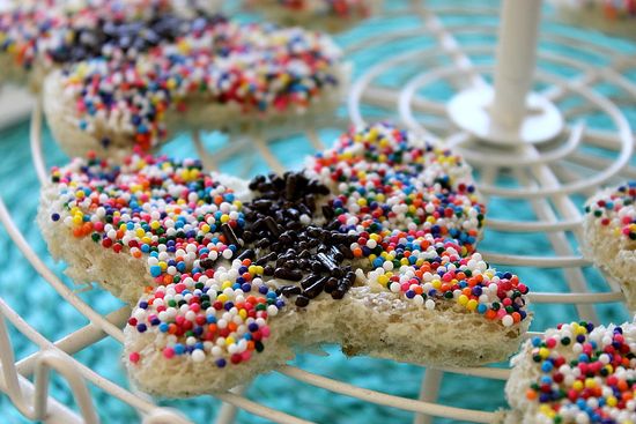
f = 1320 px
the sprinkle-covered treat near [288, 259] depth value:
21.8 cm
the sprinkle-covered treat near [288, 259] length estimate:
8.0 cm
